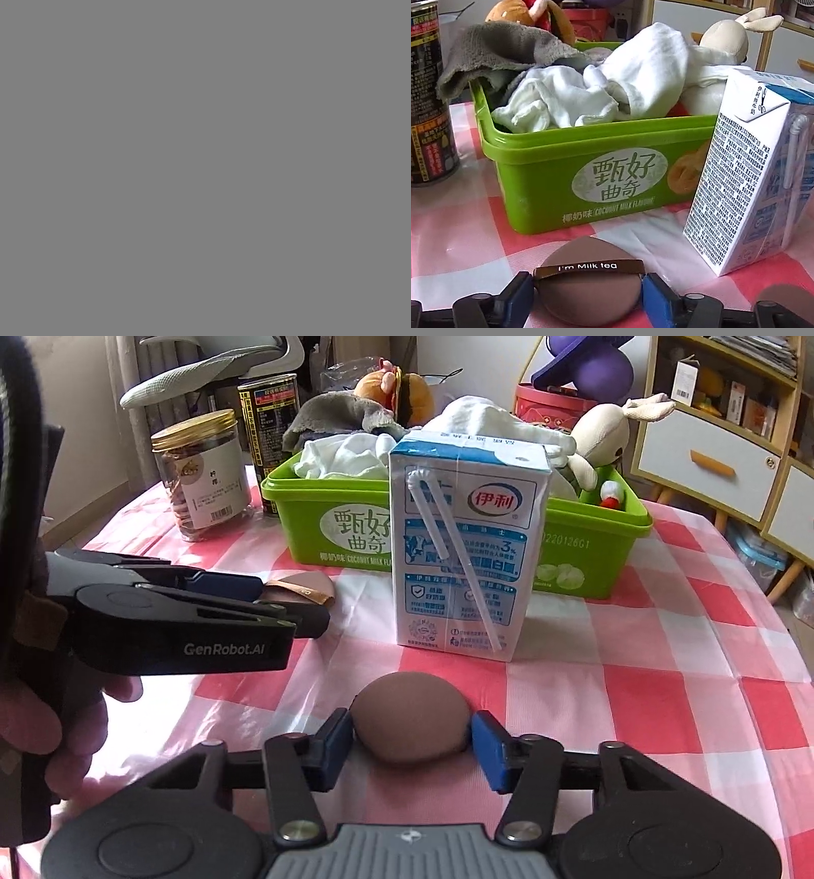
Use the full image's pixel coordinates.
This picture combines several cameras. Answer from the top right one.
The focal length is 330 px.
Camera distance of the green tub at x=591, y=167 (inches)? 6.9
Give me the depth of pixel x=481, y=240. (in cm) 17.8
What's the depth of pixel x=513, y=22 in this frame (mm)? 215
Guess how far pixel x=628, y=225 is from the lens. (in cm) 20.0
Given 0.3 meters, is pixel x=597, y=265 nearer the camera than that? Yes.
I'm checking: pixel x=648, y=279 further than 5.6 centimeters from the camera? Yes.
